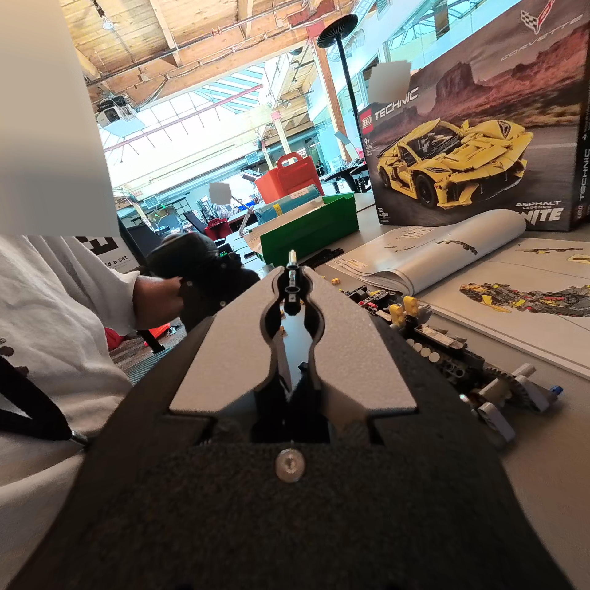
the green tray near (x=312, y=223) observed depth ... 642 mm
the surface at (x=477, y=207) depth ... 409 mm
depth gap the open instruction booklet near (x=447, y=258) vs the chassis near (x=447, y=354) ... 127 mm
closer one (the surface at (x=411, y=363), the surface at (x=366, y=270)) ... the surface at (x=411, y=363)
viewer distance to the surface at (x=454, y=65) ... 351 mm
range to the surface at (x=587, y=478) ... 130 mm
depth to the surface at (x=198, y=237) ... 191 mm
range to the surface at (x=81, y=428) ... 221 mm
